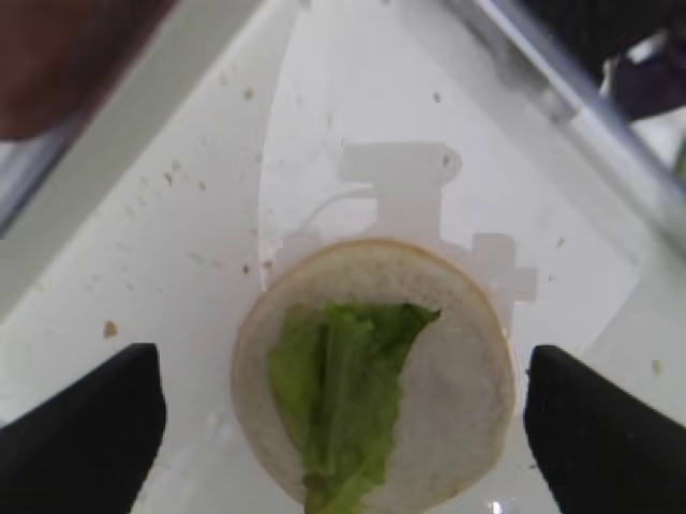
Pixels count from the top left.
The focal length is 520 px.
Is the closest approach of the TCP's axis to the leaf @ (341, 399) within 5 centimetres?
yes
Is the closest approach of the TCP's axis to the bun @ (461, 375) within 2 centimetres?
no
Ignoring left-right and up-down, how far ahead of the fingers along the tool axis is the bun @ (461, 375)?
About 5 centimetres.
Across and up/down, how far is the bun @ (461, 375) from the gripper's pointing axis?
4 centimetres right and 3 centimetres down.
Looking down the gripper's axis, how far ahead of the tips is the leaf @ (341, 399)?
3 centimetres forward.
